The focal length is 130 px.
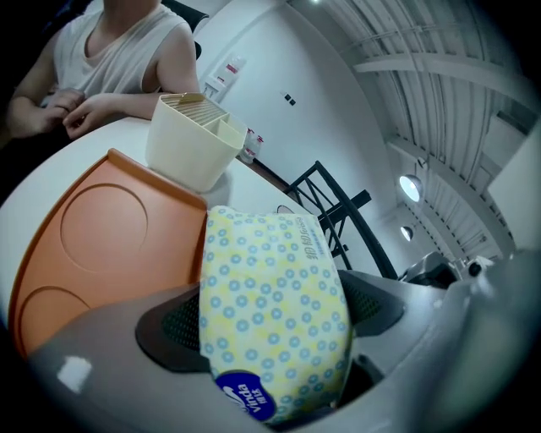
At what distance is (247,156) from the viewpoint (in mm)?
2039

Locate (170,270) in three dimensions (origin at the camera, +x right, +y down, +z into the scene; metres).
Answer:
(-0.121, 0.066, 0.120)

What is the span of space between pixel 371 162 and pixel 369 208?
5.144 ft

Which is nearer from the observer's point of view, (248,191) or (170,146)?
(170,146)

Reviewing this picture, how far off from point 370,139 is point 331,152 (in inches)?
38.89

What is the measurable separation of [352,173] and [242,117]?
2.614 meters

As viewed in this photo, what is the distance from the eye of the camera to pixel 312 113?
1828mm

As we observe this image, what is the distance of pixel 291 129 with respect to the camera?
2.008 metres

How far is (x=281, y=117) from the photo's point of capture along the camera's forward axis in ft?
6.094

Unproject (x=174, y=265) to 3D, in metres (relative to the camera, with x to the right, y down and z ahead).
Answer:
(-0.119, 0.062, 0.126)

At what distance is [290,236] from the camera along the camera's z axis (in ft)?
0.249

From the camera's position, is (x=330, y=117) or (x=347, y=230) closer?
(x=330, y=117)

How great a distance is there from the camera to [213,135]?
5.90 inches

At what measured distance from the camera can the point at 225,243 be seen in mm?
68

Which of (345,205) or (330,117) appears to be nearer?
(345,205)

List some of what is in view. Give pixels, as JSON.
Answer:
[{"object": "tissue pack", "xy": [272, 295]}]

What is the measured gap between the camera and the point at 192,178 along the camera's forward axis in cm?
19.8

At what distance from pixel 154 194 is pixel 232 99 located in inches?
91.64
